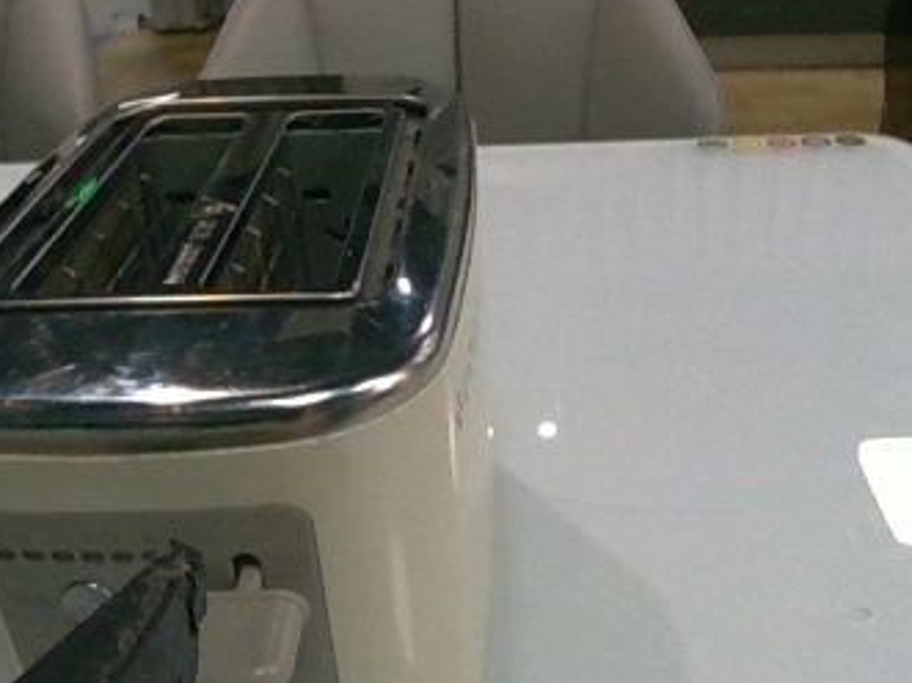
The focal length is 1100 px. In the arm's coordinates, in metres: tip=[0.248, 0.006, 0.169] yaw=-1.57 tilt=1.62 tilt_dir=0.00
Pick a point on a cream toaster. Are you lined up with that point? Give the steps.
Cream toaster: pixel (213, 439)
Spot straight below the gripper: below the picture
Gap right in the picture ≈ -0.080 m
Gap up in the picture ≈ 0.127 m
Picture right, in the arm's axes = (cos(yaw), sin(yaw)) = (cos(-1.57), sin(-1.57)) = (0.001, -1.000)
Picture up, in the arm's axes = (-sin(yaw), cos(yaw)) = (1.000, 0.001)
Move = gap right × picture right + gap up × picture up = -0.080 × (0.001, -1.000) + 0.127 × (1.000, 0.001) = (0.127, 0.080) m
Goal = tip + move = (0.248, 0.006) + (0.127, 0.080) = (0.375, 0.086) m
Length of the move = √(0.127² + 0.080²) = 0.150 m
Lined up (within 0.02 m)? 0.150 ≥ 0.02, so no
